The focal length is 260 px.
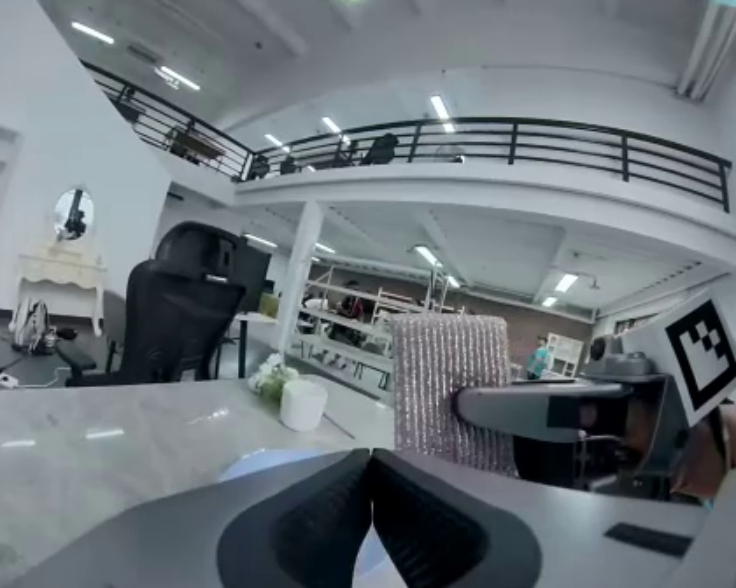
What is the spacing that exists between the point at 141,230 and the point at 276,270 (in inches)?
121.62

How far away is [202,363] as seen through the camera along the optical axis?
95.5 cm

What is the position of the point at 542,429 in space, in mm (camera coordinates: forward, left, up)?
(123, -100, -76)

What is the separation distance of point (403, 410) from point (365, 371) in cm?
382.2

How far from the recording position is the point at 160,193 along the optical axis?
9.224ft

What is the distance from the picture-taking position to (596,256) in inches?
121.58

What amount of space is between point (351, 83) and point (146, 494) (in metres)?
4.84

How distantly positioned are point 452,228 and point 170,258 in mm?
3909

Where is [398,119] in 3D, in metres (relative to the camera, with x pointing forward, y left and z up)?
(3.796, -0.473, 2.744)

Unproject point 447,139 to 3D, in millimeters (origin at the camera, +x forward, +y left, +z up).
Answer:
(3177, -1030, 2047)

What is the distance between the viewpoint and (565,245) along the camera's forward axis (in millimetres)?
3189

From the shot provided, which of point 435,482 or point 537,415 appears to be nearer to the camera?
point 435,482

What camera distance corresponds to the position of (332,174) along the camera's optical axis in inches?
142.03

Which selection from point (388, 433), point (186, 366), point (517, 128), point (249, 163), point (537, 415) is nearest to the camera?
point (537, 415)

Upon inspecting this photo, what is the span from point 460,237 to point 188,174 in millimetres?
4746

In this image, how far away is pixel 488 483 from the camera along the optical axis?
64 millimetres

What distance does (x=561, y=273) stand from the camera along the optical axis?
386.8cm

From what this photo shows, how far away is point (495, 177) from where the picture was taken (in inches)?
96.38

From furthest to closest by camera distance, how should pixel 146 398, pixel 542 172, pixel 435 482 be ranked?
pixel 542 172 > pixel 146 398 > pixel 435 482

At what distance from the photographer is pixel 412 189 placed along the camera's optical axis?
9.885ft

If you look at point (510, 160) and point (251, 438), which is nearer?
point (251, 438)

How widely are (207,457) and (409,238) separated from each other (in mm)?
4810
